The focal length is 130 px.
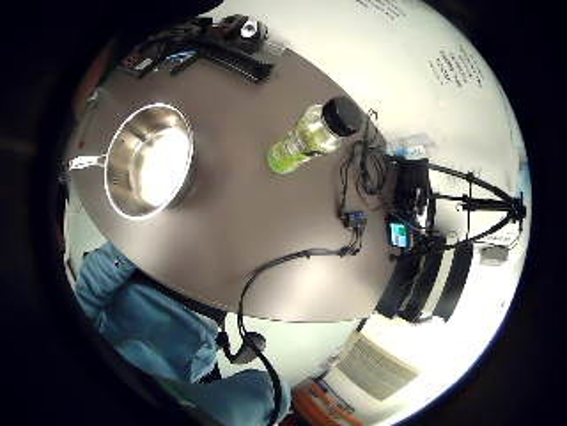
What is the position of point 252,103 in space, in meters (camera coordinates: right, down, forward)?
(-0.077, -0.220, 0.241)

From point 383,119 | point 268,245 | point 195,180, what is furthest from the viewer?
point 383,119

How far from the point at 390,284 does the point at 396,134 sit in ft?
2.179

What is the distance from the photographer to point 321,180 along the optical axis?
32.3 centimetres

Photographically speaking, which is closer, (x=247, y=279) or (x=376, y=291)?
(x=247, y=279)

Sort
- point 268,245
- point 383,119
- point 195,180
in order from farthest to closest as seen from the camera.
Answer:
1. point 383,119
2. point 268,245
3. point 195,180

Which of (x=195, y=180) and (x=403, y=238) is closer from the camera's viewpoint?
(x=195, y=180)

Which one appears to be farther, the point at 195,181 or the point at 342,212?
the point at 342,212

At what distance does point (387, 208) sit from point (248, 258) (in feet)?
1.648

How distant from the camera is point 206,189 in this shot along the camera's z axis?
0.216m

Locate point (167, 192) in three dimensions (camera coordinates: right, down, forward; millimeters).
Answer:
(-190, -20, 164)

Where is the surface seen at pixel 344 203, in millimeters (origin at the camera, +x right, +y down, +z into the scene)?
(149, -5, 336)

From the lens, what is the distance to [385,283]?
1.480ft

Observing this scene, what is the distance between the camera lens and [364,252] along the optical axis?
387mm

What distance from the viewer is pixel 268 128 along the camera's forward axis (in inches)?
10.28

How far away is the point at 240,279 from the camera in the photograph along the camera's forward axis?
0.240 m

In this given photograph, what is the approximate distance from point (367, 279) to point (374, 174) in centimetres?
38.1

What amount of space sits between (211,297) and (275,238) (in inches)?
7.27

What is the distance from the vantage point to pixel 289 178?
0.939 ft

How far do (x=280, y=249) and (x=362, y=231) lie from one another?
0.261 metres

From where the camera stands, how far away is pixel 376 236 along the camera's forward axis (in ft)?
1.360

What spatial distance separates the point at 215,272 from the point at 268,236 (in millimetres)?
128

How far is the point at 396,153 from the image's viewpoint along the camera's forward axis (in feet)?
1.376
